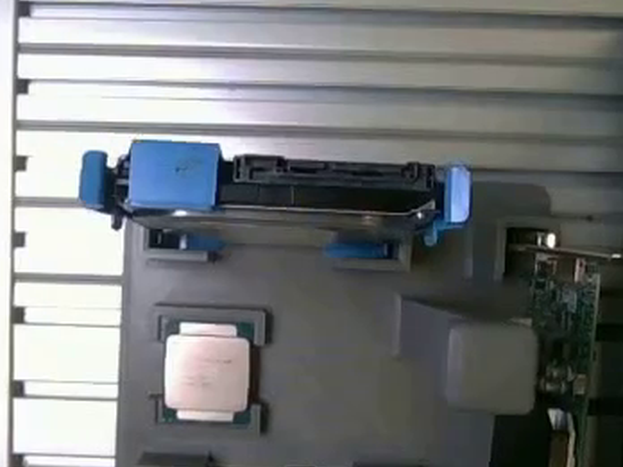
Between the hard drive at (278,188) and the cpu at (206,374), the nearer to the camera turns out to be the hard drive.
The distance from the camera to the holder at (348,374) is 36.2 centimetres.
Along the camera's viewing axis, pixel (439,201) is 21.9 centimetres out.
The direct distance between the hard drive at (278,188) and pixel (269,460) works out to 19.4 centimetres.
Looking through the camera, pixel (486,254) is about 35.4 centimetres away.
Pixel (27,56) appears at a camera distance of 36.6 centimetres.
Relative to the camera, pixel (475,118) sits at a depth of 37.8 centimetres.
